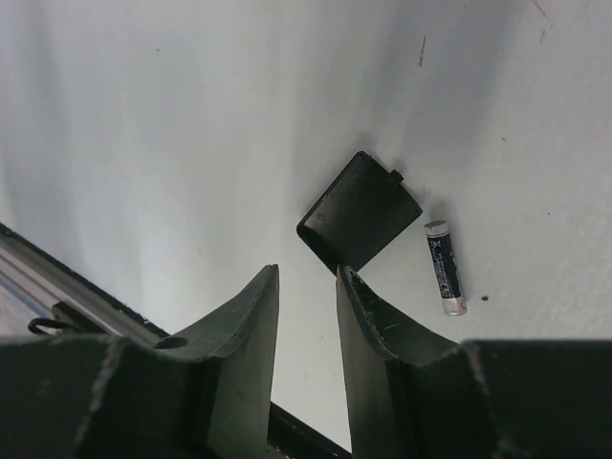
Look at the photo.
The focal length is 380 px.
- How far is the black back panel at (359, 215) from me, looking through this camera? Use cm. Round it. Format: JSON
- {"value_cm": 18}
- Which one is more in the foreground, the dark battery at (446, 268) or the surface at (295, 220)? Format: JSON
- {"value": "dark battery at (446, 268)"}
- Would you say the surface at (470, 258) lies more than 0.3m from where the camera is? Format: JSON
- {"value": false}
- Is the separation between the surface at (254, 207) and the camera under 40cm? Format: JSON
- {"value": true}
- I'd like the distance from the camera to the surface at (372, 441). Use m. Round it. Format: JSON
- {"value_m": 0.07}
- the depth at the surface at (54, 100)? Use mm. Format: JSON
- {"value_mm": 284}
